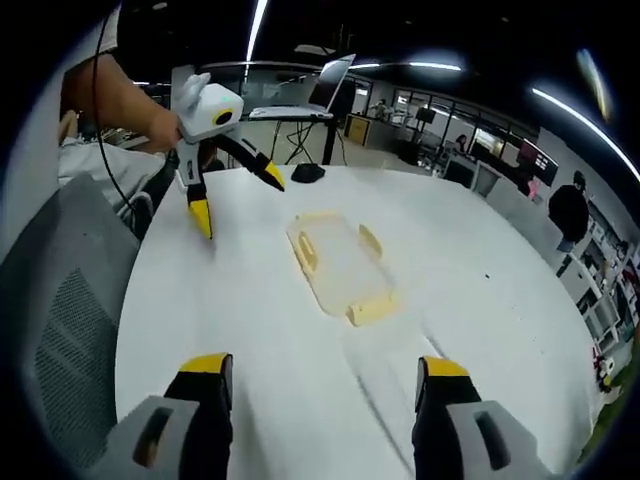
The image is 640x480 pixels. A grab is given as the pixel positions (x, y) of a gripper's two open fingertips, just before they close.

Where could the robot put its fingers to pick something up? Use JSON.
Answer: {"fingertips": [[291, 239], [323, 283]]}

